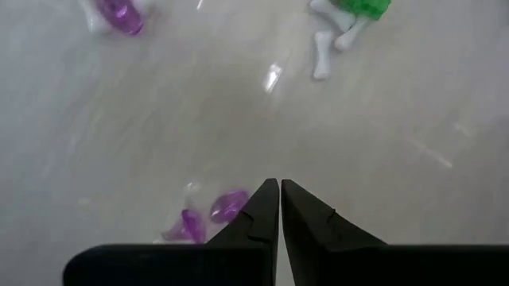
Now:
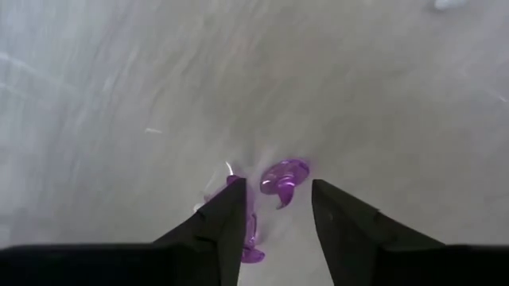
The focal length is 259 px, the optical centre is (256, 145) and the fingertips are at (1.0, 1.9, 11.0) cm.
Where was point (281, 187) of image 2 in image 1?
[227, 213]
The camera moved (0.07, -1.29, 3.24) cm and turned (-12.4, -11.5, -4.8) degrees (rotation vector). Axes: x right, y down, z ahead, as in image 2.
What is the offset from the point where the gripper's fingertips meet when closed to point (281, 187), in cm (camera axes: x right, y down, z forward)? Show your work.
Match in image 1: (227, 213)
Lens distortion: small
With the camera's turn undone = (227, 213) rotated by (12.4, 11.5, 4.8) degrees = (276, 155)
Disparity in y = 155 - 187 = -32 px
Pixels from centre = 155 - 145 = 10 px
Depth = (focal length × move down - pixels from centre × move ahead) / disparity = (259 × (-1.29) - 10 × 3.24) / (-32) = (-334.11 - 32.4) / (-32) = -366.51 / (-32) = 11.5 cm
Right of the camera = (x - centre x) × depth / focal length = (281 - 256) × 11.5 / 259 = 1.1 cm
Down from the camera = (y - centre y) × depth / focal length = (187 - 145) × 11.5 / 259 = 1.9 cm
From the fingertips = (right, down, depth) - fingertips = (1.1, 1.9, 11.5) - (1.0, 1.9, 11.0) = (0.1, 0.0, 0.5) cm
Would closing now pinch that exact spot? yes
